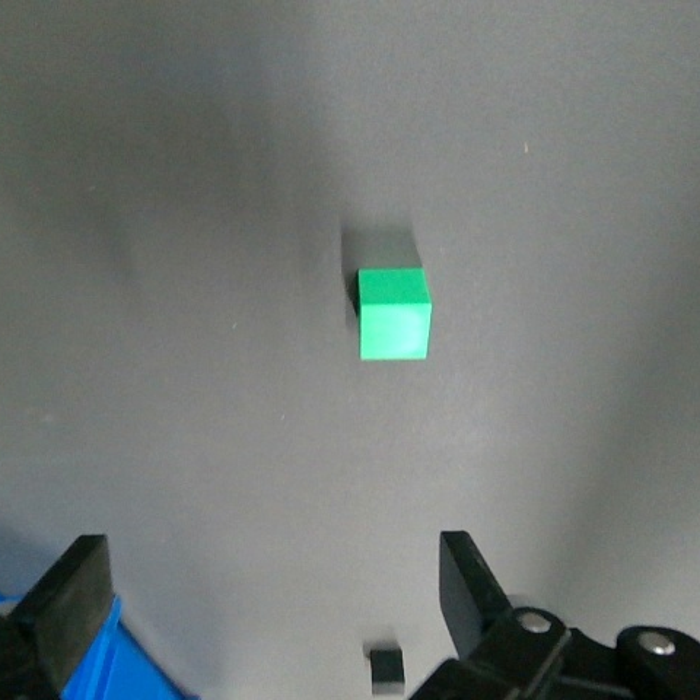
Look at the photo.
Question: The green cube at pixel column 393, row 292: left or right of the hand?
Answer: My answer: right.

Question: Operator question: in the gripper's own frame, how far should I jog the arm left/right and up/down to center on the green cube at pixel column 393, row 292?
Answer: It's 2.0 in to the right and 3.3 in up in the gripper's frame.

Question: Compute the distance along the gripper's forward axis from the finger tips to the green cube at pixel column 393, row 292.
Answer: Still 5.3 in.

